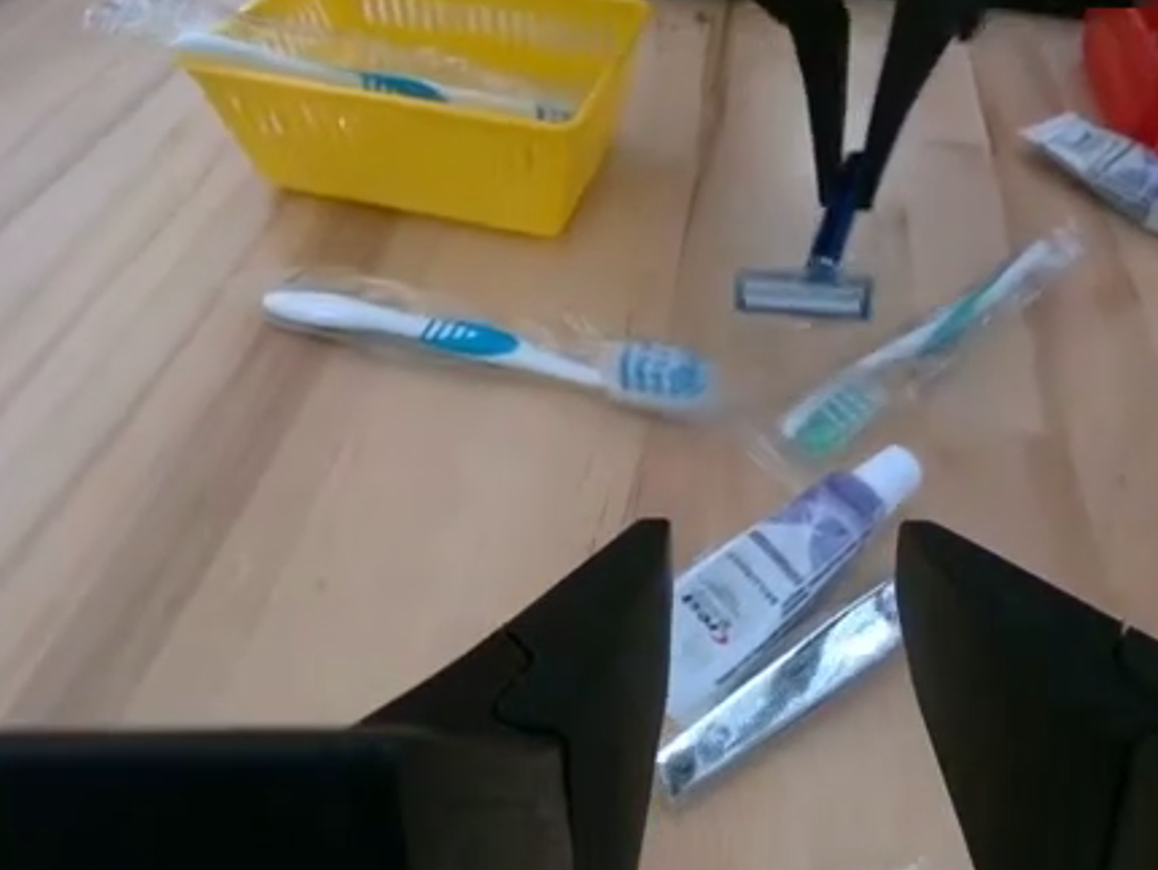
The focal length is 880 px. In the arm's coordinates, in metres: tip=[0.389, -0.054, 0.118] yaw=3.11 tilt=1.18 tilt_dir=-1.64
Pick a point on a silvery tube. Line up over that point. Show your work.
Silvery tube: pixel (782, 690)
Where the gripper would land: below the picture
Error right in the picture ~ 0.018 m
Error up in the picture ~ 0.045 m
Picture right, in the arm's axes = (cos(yaw), sin(yaw)) = (cos(3.11), sin(3.11)) = (-1.000, 0.032)
Picture up, in the arm's axes = (-sin(yaw), cos(yaw)) = (-0.032, -1.000)
Move = error right * picture right + error up * picture up = 0.018 * (-1.000, 0.032) + 0.045 * (-0.032, -1.000) = (-0.019, -0.044) m
Goal = tip + move = (0.389, -0.054) + (-0.019, -0.044) = (0.370, -0.098) m
Distance to move = sqrt((-0.019)**2 + (-0.044)**2) = 0.048 m
Lined up to begin with (within 0.02 m)? 0.048 >= 0.02, so no
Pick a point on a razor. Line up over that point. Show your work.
Razor: pixel (822, 243)
Where the gripper would land: below the picture
Error right in the picture ~ 0.036 m
Error up in the picture ~ 0.203 m
Picture right, in the arm's axes = (cos(yaw), sin(yaw)) = (cos(3.11), sin(3.11)) = (-1.000, 0.032)
Picture up, in the arm's axes = (-sin(yaw), cos(yaw)) = (-0.032, -1.000)
Move = error right * picture right + error up * picture up = 0.036 * (-1.000, 0.032) + 0.203 * (-0.032, -1.000) = (-0.042, -0.202) m
Goal = tip + move = (0.389, -0.054) + (-0.042, -0.202) = (0.347, -0.256) m
Distance to move = sqrt((-0.042)**2 + (-0.202)**2) = 0.206 m
Lined up to begin with (within 0.02 m)? 0.206 >= 0.02, so no
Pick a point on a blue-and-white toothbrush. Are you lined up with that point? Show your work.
Blue-and-white toothbrush: pixel (496, 348)
Where the gripper would land: below the picture
Error right in the picture ~ -0.072 m
Error up in the picture ~ 0.157 m
Picture right, in the arm's axes = (cos(yaw), sin(yaw)) = (cos(3.11), sin(3.11)) = (-1.000, 0.032)
Picture up, in the arm's axes = (-sin(yaw), cos(yaw)) = (-0.032, -1.000)
Move = error right * picture right + error up * picture up = -0.072 * (-1.000, 0.032) + 0.157 * (-0.032, -1.000) = (0.067, -0.159) m
Goal = tip + move = (0.389, -0.054) + (0.067, -0.159) = (0.456, -0.213) m
Distance to move = sqrt(0.067**2 + (-0.159)**2) = 0.173 m
Lined up (within 0.02 m)? 0.173 >= 0.02, so no
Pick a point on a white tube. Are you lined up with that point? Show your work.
White tube: pixel (779, 561)
Where the gripper would land: below the picture
Error right in the picture ~ 0.017 m
Error up in the picture ~ 0.078 m
Picture right, in the arm's axes = (cos(yaw), sin(yaw)) = (cos(3.11), sin(3.11)) = (-1.000, 0.032)
Picture up, in the arm's axes = (-sin(yaw), cos(yaw)) = (-0.032, -1.000)
Move = error right * picture right + error up * picture up = 0.017 * (-1.000, 0.032) + 0.078 * (-0.032, -1.000) = (-0.019, -0.077) m
Goal = tip + move = (0.389, -0.054) + (-0.019, -0.077) = (0.370, -0.131) m
Distance to move = sqrt((-0.019)**2 + (-0.077)**2) = 0.079 m
Lined up (within 0.02 m)? 0.079 >= 0.02, so no
